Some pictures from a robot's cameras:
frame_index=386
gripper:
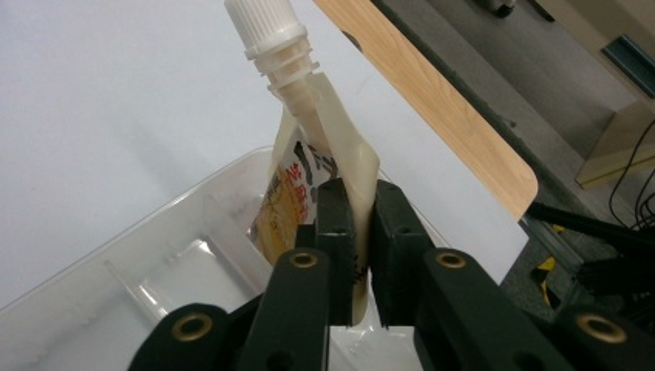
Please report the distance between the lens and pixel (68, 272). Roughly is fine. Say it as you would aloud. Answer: Fourteen centimetres
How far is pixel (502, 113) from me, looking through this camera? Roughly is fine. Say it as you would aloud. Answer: One hundred twenty-nine centimetres
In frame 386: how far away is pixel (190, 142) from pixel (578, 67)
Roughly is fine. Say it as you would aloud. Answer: One hundred ninety-four centimetres
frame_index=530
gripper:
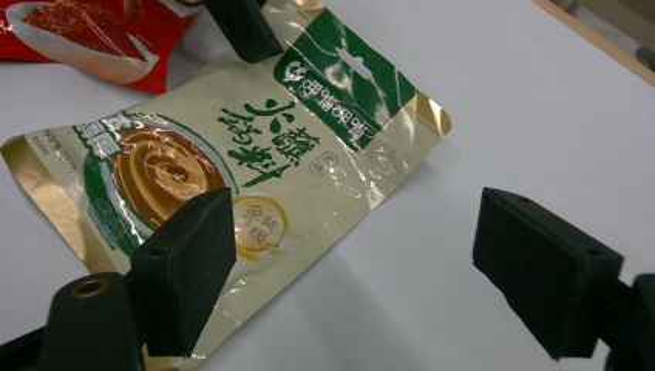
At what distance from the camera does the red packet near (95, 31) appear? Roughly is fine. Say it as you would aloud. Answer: Seventeen centimetres
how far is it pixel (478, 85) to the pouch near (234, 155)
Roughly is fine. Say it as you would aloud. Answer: Nineteen centimetres
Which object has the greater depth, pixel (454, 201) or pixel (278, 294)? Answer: Pixel (454, 201)
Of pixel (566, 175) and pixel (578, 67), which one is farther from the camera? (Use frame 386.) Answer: Pixel (578, 67)
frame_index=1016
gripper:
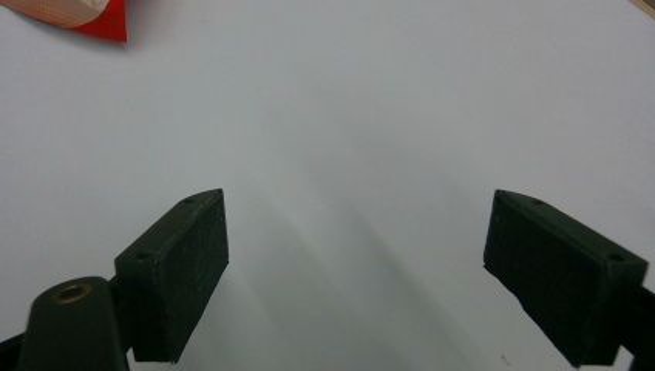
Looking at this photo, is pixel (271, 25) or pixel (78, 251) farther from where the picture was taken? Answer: Pixel (271, 25)
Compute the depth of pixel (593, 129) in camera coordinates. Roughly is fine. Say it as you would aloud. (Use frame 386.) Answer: One hundred forty-three centimetres
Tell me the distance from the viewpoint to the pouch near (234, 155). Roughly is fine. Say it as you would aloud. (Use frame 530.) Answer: Sixteen centimetres
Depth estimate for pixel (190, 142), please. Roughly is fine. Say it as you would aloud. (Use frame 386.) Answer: Twenty-three centimetres
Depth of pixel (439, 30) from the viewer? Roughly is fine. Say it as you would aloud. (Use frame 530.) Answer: Twenty-eight centimetres
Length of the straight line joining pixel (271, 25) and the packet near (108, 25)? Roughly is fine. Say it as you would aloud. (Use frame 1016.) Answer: Seven centimetres
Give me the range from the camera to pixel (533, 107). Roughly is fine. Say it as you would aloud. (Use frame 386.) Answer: One hundred thirty-six centimetres
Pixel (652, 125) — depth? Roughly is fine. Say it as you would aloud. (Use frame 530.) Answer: Twenty-seven centimetres
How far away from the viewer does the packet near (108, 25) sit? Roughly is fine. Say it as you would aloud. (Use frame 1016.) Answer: Fourteen centimetres
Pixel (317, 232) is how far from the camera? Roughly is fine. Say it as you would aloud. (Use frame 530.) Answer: Fifteen centimetres
